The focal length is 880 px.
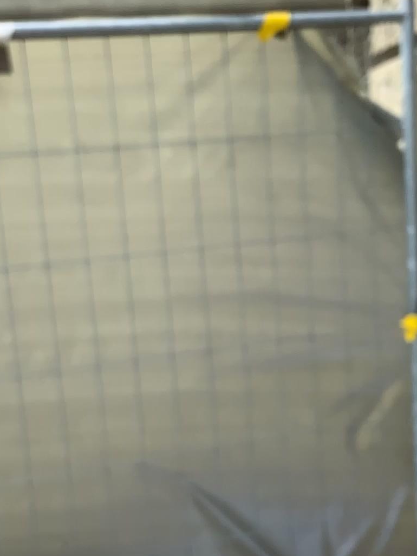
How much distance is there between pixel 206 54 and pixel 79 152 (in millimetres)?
453

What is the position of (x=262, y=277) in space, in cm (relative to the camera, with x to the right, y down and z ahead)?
(17, 0, 273)

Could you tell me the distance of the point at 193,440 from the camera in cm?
290

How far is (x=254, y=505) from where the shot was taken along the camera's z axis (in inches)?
115

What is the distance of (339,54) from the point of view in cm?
252

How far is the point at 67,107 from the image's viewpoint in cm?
247

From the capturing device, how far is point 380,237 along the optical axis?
2637 mm

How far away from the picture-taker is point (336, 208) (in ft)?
8.66

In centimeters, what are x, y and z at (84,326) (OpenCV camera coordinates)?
(-39, 15, 277)

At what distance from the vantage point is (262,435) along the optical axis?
2.88m

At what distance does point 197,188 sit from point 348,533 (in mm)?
1212

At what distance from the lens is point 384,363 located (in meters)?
2.73

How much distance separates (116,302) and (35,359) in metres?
0.32

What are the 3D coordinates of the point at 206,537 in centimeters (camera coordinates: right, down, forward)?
(-1, 83, 282)

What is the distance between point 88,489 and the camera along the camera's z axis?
9.50 ft
